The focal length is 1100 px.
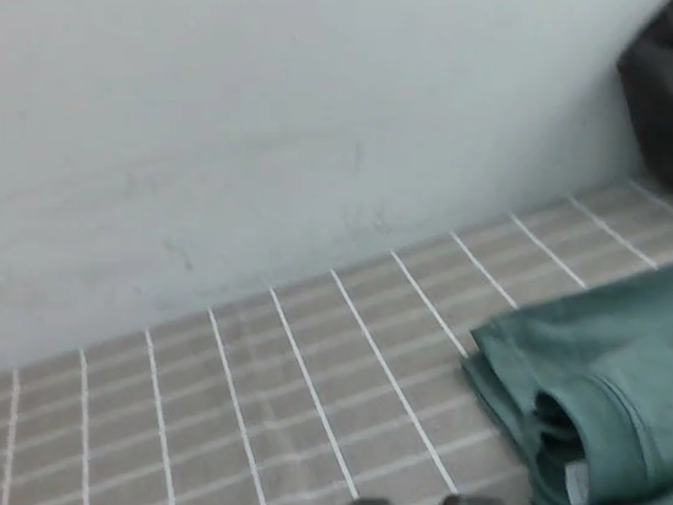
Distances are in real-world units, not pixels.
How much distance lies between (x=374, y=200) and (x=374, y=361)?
15.6 cm

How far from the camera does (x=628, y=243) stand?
0.763 metres

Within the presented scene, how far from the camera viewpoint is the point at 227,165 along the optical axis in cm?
78.1

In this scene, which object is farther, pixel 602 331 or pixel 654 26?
pixel 654 26

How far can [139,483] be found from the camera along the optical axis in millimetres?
645

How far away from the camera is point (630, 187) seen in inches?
33.32

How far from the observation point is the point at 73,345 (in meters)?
0.829

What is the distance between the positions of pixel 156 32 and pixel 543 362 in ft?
1.076

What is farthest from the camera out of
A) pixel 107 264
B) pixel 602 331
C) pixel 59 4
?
pixel 107 264

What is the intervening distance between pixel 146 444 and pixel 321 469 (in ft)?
0.429

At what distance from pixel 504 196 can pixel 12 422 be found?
1.274 feet

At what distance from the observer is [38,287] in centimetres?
80.2

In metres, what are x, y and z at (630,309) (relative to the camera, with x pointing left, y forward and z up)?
(-0.174, 0.640, -0.033)

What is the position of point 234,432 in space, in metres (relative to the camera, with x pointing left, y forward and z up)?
(0.062, 0.669, -0.109)

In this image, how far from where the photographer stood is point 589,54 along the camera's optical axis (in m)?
0.793

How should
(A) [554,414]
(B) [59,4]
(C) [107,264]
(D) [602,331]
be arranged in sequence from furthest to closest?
(C) [107,264] → (B) [59,4] → (D) [602,331] → (A) [554,414]

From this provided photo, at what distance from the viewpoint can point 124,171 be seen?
77.0cm

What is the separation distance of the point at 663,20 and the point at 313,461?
0.395 m

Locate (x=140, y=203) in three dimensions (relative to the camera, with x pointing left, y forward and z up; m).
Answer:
(0.137, 0.784, 0.034)

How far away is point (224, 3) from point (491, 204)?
253 millimetres

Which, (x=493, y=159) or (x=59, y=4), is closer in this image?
(x=59, y=4)

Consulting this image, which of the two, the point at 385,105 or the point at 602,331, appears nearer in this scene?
the point at 602,331

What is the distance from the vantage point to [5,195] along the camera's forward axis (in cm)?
76.2
